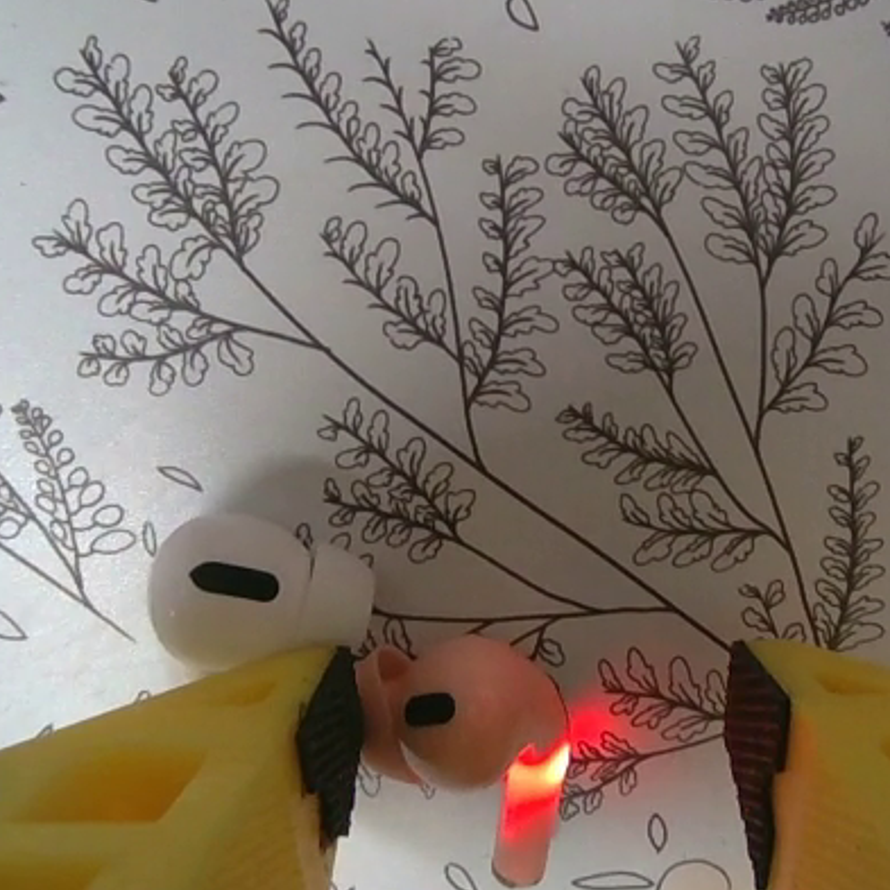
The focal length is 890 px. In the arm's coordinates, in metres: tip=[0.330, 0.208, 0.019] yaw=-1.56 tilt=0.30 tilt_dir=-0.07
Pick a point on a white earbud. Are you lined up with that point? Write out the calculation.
White earbud: at (234, 587)
Where the gripper would land: (545, 685)
Error right in the image ≈ -0.031 m
Error up in the image ≈ 0.013 m
Image right, in the arm's axes = (cos(yaw), sin(yaw)) = (cos(-1.56), sin(-1.56)) = (0.011, -1.000)
Image up, in the arm's axes = (-sin(yaw), cos(yaw)) = (1.000, 0.011)
Move = error right × image right + error up × image up = -0.031 × (0.011, -1.000) + 0.013 × (1.000, 0.011) = (0.013, 0.031) m
Goal = tip + move = (0.330, 0.208) + (0.013, 0.031) = (0.343, 0.239) m
Distance to move = √(0.013² + 0.031²) = 0.034 m
Lined up (within 0.02 m)? 0.034 ≥ 0.02, so no
